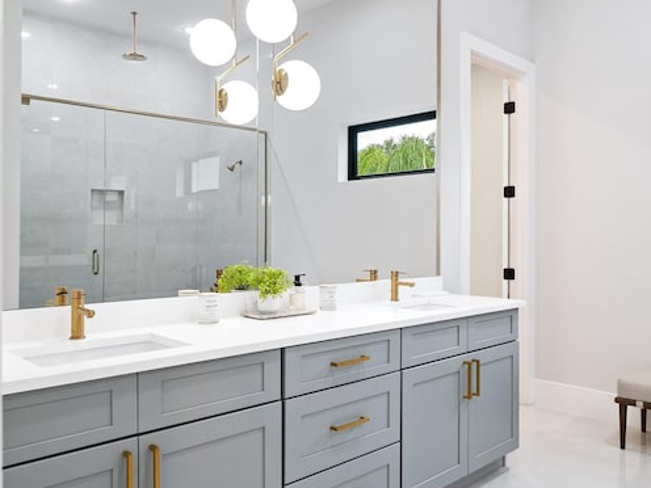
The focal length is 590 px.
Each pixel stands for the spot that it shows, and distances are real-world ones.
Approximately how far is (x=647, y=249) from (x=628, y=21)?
1.38 m

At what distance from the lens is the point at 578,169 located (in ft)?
12.0

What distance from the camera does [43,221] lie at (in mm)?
1917

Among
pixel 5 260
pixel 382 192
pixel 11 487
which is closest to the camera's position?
pixel 11 487

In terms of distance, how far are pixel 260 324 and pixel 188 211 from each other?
51 cm

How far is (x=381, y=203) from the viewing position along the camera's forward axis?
9.77 feet

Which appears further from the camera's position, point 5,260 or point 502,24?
point 502,24

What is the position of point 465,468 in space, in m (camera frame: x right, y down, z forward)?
(0.60, 0.97, 2.54)

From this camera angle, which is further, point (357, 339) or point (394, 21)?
point (394, 21)

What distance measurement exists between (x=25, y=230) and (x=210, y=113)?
811 mm

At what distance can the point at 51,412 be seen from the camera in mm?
1423

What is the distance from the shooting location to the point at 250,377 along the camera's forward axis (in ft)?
5.83

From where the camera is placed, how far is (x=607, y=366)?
357cm

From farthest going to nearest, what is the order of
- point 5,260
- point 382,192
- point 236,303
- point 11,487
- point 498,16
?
1. point 498,16
2. point 382,192
3. point 236,303
4. point 5,260
5. point 11,487

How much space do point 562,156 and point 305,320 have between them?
93.2 inches

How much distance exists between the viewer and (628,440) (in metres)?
3.26

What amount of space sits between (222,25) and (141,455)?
1.64 meters

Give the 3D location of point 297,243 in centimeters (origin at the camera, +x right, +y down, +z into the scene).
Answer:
(-12, 0, 260)

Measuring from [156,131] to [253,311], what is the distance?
78 cm

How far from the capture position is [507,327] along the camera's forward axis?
2.82 m

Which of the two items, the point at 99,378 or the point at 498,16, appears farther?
the point at 498,16

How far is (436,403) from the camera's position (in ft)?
7.88

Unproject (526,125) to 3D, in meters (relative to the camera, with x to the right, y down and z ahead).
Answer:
(1.33, -0.78, 3.82)
